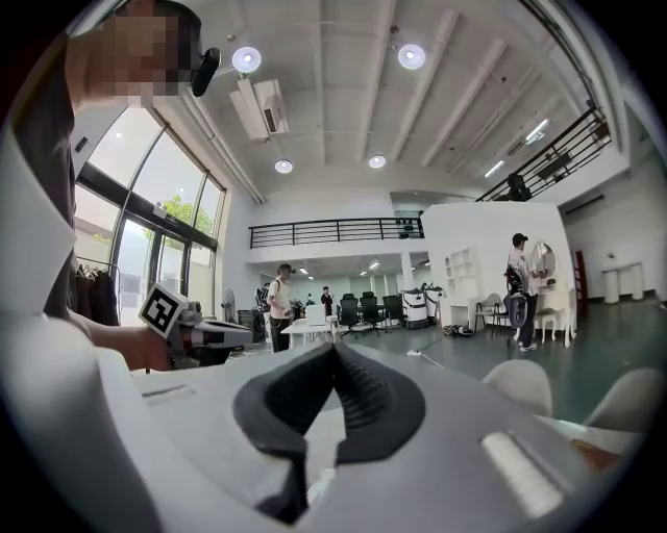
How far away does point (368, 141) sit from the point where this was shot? 190.7 in
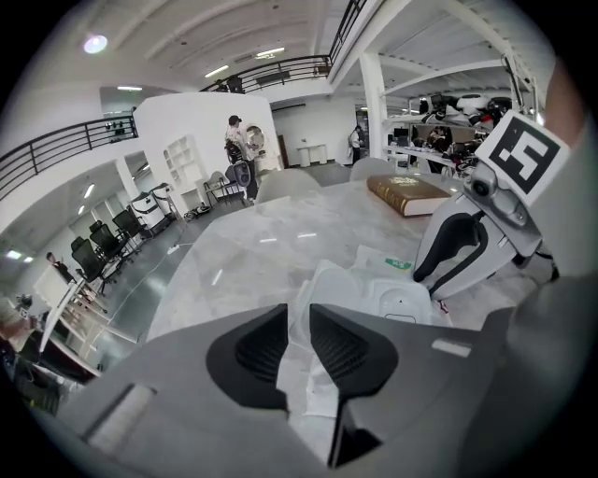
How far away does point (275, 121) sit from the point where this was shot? 172.0 in
